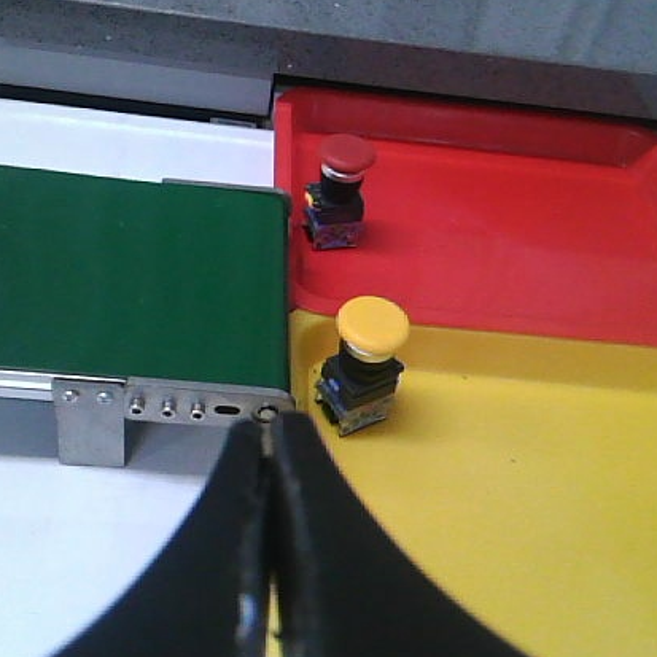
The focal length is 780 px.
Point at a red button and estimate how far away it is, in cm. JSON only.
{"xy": [350, 155], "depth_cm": 50.2}
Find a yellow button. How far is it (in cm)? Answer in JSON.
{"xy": [371, 322], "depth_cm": 39.8}
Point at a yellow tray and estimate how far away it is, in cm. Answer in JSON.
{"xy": [583, 489], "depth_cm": 42.6}
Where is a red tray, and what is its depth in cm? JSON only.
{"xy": [516, 220], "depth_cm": 59.3}
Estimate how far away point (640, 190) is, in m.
0.63
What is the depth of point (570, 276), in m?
0.55
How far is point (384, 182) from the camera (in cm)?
61.0
